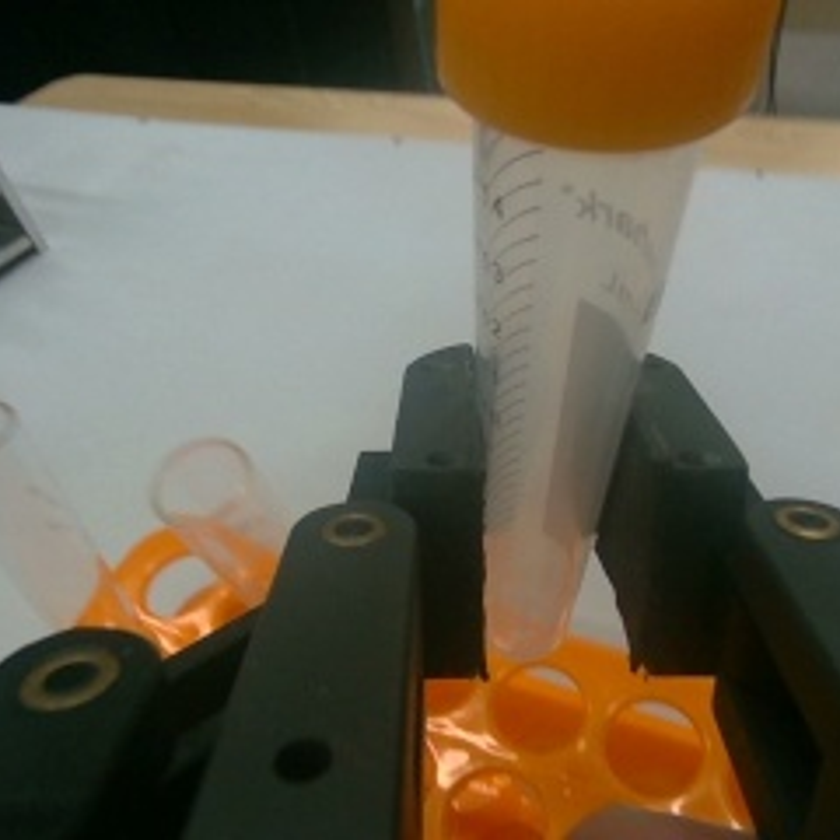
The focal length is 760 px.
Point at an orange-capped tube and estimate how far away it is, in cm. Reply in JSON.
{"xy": [589, 75], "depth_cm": 4.8}
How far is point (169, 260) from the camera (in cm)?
37.6
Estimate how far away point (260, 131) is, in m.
0.473
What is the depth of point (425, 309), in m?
0.323
